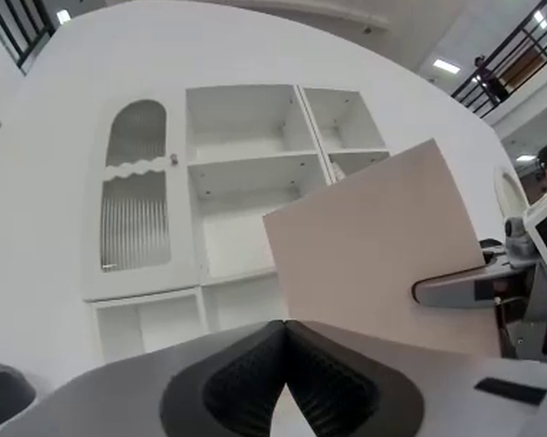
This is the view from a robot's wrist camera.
Operator: What's the front-to-back distance from the point at (99, 132) to the point at (383, 72), relative to the camera?
Robot: Around 74.0 cm.
Operator: Could you estimate how far the point at (300, 97) is from the camera?
Robot: Around 70.0 cm.
Operator: Now find how far the point at (99, 132) is from the point at (403, 43).
Robot: Around 572.9 cm.
